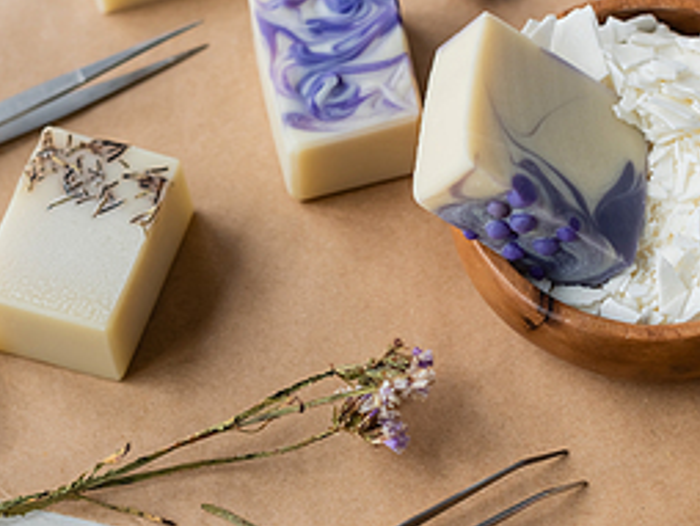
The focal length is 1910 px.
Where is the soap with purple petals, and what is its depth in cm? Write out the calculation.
Pixel: (530, 158)
Edge pixels: (442, 45), (621, 268)
Size in the image = sqrt((621 - 442)^2 + (268 - 45)^2) = 286 px
True size ≈ 7.6 cm
Depth = focal length * true size / size in the image = 1910 * 7.6 / 286 = 50.8 cm
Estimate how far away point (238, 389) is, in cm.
54.7
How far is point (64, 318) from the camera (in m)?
0.526
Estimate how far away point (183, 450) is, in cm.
54.0
